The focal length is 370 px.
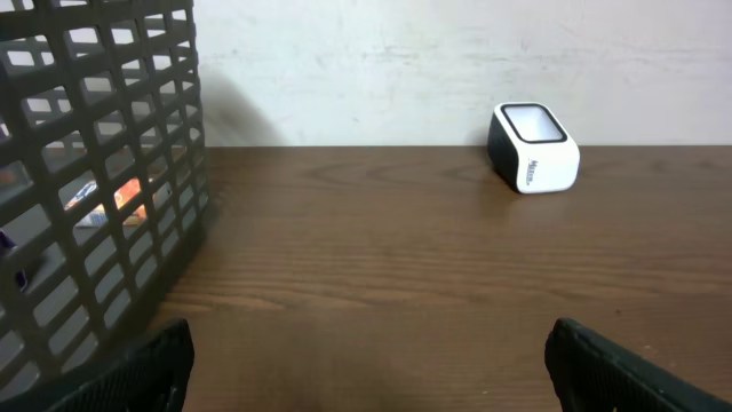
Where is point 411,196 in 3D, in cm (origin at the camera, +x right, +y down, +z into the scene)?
(5.4, -1.4, 48.3)

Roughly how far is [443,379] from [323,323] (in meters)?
0.104

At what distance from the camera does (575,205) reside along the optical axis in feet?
1.552

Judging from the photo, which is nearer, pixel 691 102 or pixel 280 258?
pixel 280 258

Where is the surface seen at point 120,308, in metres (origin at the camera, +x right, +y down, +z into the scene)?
(-0.191, 0.078, 0.282)

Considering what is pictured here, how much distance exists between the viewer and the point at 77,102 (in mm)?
198

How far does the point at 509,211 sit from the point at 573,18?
0.315m

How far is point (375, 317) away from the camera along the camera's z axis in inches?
12.29

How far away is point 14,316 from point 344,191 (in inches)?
13.81

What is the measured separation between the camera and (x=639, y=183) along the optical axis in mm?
526

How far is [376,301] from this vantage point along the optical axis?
1.074 feet

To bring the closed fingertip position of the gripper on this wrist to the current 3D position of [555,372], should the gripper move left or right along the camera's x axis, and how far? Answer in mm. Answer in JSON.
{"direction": "right", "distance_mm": 47}

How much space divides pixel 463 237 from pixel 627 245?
178 mm

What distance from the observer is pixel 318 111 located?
589 millimetres

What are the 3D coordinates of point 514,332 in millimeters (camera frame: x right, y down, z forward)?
(118, 102, 302)

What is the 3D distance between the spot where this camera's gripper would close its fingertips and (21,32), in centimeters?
20.1

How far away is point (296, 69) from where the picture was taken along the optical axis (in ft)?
1.816

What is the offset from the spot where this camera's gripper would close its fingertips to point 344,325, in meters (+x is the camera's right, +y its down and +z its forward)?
(-0.019, 0.063, 0.209)

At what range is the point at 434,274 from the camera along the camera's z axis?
1.177ft

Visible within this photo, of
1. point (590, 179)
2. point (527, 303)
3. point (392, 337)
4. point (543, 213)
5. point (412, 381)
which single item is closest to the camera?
point (412, 381)

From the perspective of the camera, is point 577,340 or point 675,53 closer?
point 577,340

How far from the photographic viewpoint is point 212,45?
20.99 inches

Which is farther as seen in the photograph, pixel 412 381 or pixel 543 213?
pixel 543 213

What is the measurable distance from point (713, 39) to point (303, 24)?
2.033 ft

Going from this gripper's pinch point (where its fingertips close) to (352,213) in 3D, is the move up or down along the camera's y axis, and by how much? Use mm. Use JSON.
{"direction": "up", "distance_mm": 26}

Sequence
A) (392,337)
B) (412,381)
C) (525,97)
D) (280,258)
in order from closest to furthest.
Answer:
(412,381)
(392,337)
(280,258)
(525,97)

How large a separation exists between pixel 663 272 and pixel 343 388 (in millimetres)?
335
